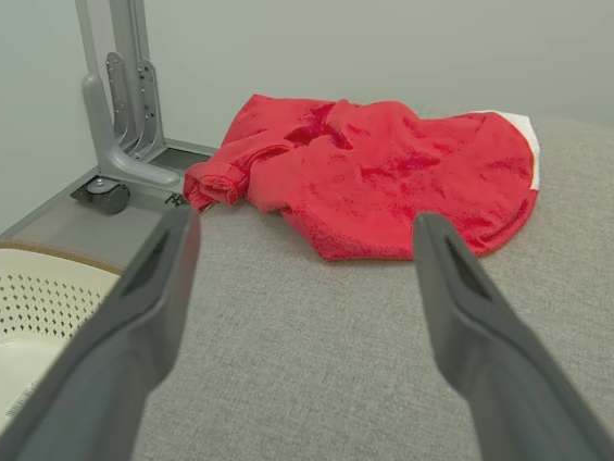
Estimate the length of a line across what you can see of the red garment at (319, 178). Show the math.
Actual size ≈ 24.7 cm
Edges: (186, 172), (531, 188)
Apparent size = √((531 - 186)² + (188 - 172)²) = 345 px
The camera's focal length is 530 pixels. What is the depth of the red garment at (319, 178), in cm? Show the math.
Distance = focal length · actual size / apparent size = 530 · 24.7 / 345 = 37.9 cm
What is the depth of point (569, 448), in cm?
6.1
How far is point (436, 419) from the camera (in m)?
0.247
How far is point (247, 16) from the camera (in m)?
0.861
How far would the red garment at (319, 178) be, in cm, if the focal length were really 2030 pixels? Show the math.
Distance = focal length · actual size / apparent size = 2030 · 24.7 / 345 = 145.3 cm
